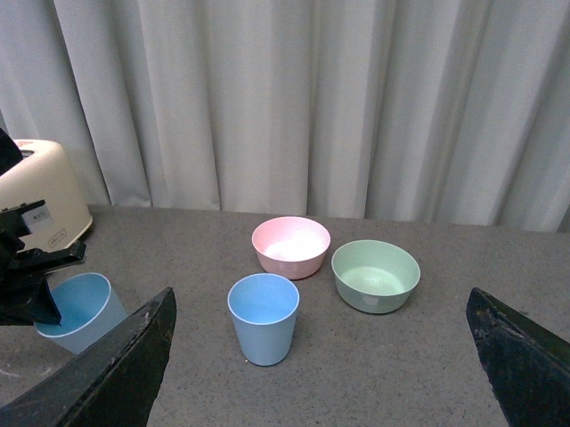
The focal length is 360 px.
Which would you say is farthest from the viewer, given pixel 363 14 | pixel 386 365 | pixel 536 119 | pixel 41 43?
pixel 536 119

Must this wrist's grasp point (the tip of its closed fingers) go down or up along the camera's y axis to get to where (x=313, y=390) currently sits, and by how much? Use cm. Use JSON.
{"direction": "down", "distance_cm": 16.2}

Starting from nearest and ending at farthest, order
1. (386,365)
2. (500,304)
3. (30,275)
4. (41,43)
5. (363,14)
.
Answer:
(500,304) < (30,275) < (386,365) < (363,14) < (41,43)

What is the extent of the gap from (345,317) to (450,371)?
0.135 meters

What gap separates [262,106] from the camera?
0.584 meters

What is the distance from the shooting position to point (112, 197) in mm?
713

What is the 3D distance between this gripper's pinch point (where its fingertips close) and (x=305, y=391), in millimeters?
319

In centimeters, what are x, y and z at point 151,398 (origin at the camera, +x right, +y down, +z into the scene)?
(-3.3, 4.4, 8.6)

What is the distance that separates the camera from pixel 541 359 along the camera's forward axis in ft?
0.243

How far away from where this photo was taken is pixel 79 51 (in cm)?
53.6

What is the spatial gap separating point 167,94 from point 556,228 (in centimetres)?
73.0

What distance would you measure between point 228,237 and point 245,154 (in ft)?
0.503

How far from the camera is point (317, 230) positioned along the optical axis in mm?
576

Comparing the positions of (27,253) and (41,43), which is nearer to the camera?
(27,253)

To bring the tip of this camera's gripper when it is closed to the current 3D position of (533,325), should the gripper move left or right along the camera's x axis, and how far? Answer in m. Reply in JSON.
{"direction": "right", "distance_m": 0.050}

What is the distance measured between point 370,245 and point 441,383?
0.692 ft

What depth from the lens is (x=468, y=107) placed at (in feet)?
2.002

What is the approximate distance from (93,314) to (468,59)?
65.3 cm

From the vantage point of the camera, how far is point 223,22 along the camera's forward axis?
535 millimetres

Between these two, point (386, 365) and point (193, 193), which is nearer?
point (386, 365)

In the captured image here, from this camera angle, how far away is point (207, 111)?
606 millimetres

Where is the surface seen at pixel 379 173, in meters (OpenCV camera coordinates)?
(0.179, -0.086, 0.676)

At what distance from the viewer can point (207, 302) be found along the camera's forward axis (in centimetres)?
48.8

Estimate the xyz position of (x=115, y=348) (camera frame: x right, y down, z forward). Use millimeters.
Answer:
(-35, 27, 73)

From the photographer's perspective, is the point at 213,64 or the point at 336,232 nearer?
the point at 213,64

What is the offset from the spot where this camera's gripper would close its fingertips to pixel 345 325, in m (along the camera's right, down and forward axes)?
(0.068, 0.115, 0.354)

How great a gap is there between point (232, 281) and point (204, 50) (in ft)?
1.200
